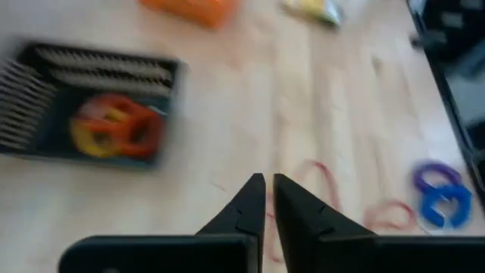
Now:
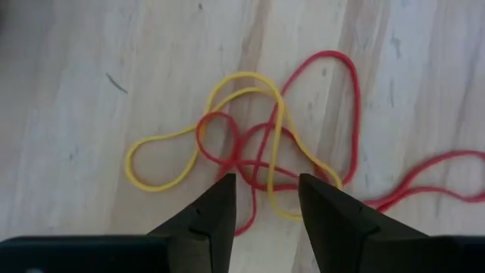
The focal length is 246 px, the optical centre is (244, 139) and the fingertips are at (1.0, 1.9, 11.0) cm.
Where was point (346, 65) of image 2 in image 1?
[322, 170]
